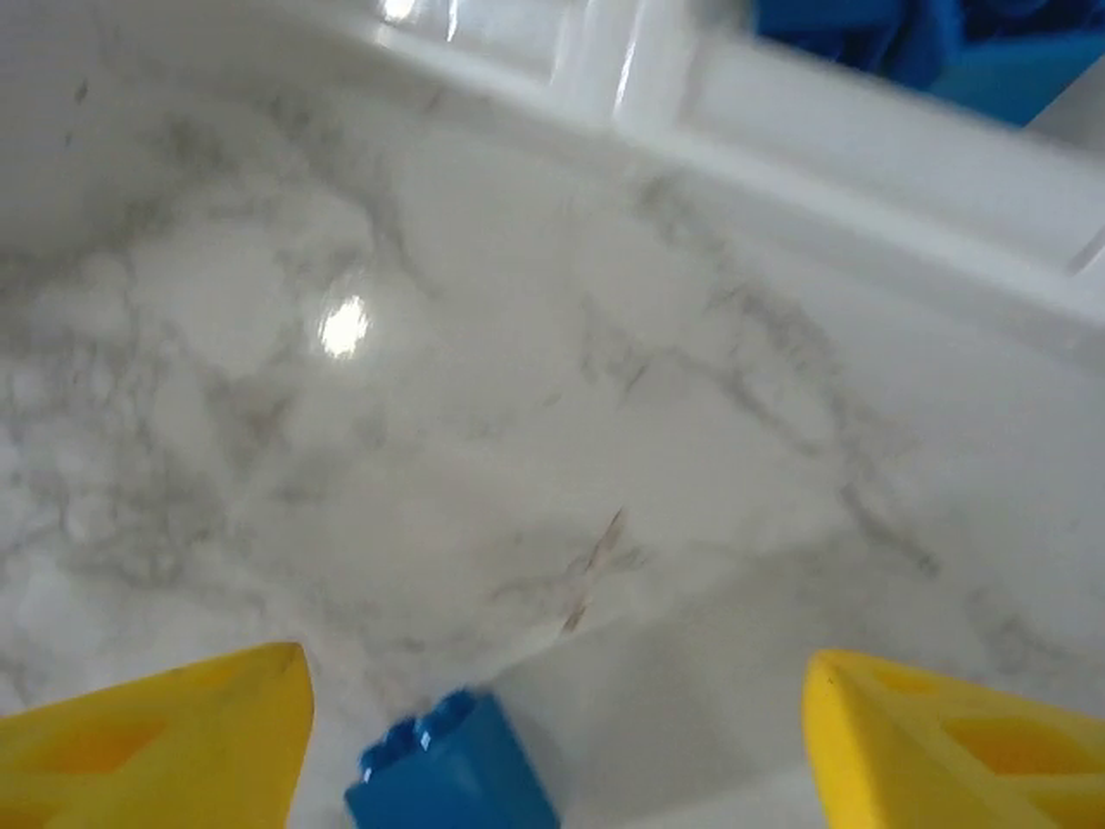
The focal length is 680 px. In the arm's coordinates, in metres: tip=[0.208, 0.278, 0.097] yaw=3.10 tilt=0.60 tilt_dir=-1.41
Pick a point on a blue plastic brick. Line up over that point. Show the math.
Blue plastic brick: pixel (998, 59)
Going straight down, the gripper lands at: (604, 607)
Gap right in the image ≈ 0.086 m
Gap up in the image ≈ 0.116 m
Image right, in the arm's axes = (cos(yaw), sin(yaw)) = (cos(3.10), sin(3.10)) = (-0.999, 0.042)
Image up, in the arm's axes = (-sin(yaw), cos(yaw)) = (-0.042, -0.999)
Move = gap right · image right + gap up · image up = 0.086 · (-0.999, 0.042) + 0.116 · (-0.042, -0.999) = (-0.091, -0.112) m
Target = tip + move = (0.208, 0.278) + (-0.091, -0.112) = (0.117, 0.166) m
Distance to move = √((-0.091)² + (-0.112)²) = 0.144 m
Lined up already (within 0.02 m)? 0.144 ≥ 0.02, so no
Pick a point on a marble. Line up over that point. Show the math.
Marble: pixel (397, 379)
Going straight down, the gripper lands at: (604, 607)
Gap right in the image ≈ -0.058 m
Gap up in the image ≈ 0.063 m
Image right, in the arm's axes = (cos(yaw), sin(yaw)) = (cos(3.10), sin(3.10)) = (-0.999, 0.042)
Image up, in the arm's axes = (-sin(yaw), cos(yaw)) = (-0.042, -0.999)
Move = gap right · image right + gap up · image up = -0.058 · (-0.999, 0.042) + 0.063 · (-0.042, -0.999) = (0.055, -0.065) m
Target = tip + move = (0.208, 0.278) + (0.055, -0.065) = (0.263, 0.213) m
Distance to move = √(0.055² + (-0.065)²) = 0.085 m
Lined up already (within 0.02 m)? 0.085 ≥ 0.02, so no
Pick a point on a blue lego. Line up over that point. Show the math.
Blue lego: pixel (850, 33)
Going straight down, the gripper lands at: (604, 607)
Gap right in the image ≈ 0.062 m
Gap up in the image ≈ 0.136 m
Image right, in the arm's axes = (cos(yaw), sin(yaw)) = (cos(3.10), sin(3.10)) = (-0.999, 0.042)
Image up, in the arm's axes = (-sin(yaw), cos(yaw)) = (-0.042, -0.999)
Move = gap right · image right + gap up · image up = 0.062 · (-0.999, 0.042) + 0.136 · (-0.042, -0.999) = (-0.068, -0.133) m
Target = tip + move = (0.208, 0.278) + (-0.068, -0.133) = (0.140, 0.145) m
Distance to move = √((-0.068)² + (-0.133)²) = 0.149 m
Lined up already (within 0.02 m)? 0.149 ≥ 0.02, so no
